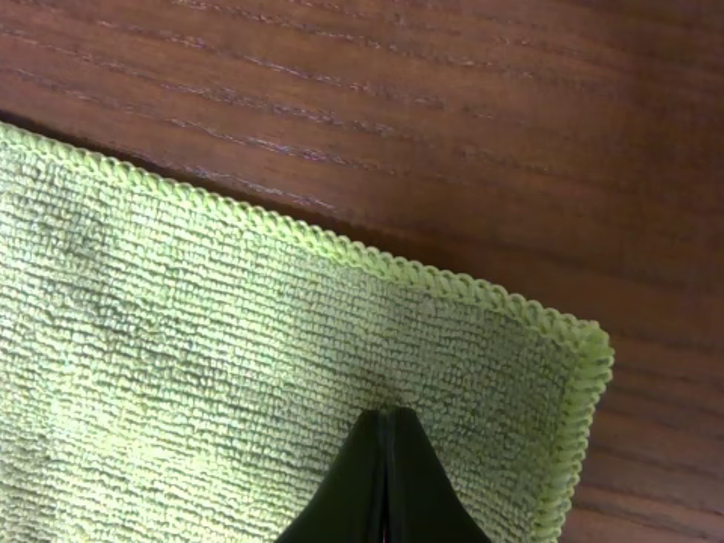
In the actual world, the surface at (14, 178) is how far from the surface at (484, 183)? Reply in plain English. Around 9.3 cm.
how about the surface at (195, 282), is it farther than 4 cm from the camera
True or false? true
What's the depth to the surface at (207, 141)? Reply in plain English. I'd say 9.7 cm.
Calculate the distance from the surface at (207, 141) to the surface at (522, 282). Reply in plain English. 6.8 cm or so.
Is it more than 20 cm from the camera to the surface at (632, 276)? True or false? false
